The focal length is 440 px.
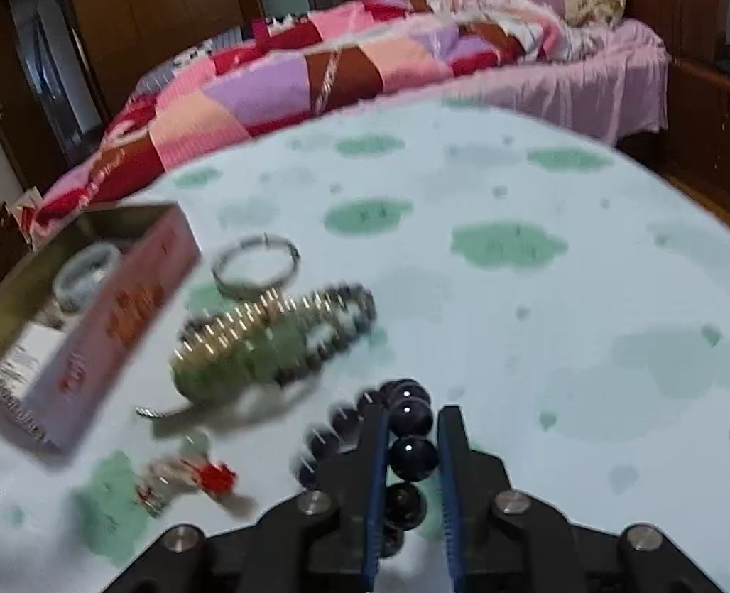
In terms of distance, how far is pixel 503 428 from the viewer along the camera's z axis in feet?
0.544

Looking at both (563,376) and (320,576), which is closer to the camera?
(320,576)

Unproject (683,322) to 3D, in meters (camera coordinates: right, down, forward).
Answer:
(0.155, 0.012, 0.171)

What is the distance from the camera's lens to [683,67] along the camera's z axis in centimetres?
100.4

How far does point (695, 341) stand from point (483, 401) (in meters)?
0.108

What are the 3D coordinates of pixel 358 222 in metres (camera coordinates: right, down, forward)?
(-0.005, -0.052, 0.307)

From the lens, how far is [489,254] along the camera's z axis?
0.820 feet

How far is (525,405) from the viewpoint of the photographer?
172mm

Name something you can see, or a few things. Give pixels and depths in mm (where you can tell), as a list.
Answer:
- silver bangle (255, 265)
- dark bead bracelet (413, 454)
- small red charm (217, 478): 166 mm

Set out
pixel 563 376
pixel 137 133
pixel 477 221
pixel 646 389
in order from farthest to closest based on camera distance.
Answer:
pixel 137 133 → pixel 477 221 → pixel 563 376 → pixel 646 389

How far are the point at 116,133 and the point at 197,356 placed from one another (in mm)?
1355

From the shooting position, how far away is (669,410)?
143mm

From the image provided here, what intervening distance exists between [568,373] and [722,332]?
0.282 ft

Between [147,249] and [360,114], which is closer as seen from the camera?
[147,249]

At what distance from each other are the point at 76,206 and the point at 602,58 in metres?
1.524

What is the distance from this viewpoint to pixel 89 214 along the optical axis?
354 mm

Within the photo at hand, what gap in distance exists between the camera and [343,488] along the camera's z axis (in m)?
0.085

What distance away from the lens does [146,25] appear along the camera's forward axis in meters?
2.439
